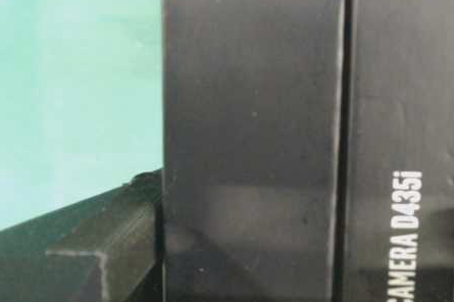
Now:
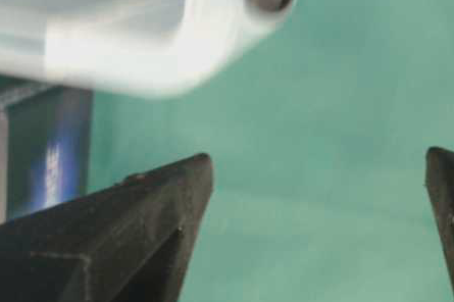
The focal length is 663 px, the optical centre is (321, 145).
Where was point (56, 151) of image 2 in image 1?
out of view
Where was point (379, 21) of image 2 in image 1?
out of view
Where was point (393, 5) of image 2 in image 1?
out of view
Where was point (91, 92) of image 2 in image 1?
out of view
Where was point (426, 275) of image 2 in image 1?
out of view
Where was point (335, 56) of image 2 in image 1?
out of view
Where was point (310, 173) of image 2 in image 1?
out of view
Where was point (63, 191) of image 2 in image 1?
out of view
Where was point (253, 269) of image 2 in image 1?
out of view
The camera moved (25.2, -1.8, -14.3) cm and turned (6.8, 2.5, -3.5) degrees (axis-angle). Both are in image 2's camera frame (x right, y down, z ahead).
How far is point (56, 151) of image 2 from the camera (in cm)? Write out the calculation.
Same point in image 1: out of view, so can't triangulate
Estimated depth ≈ 34.4 cm
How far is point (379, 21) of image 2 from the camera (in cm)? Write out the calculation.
Same point in image 1: out of view, so can't triangulate
Estimated depth ≈ 34.8 cm
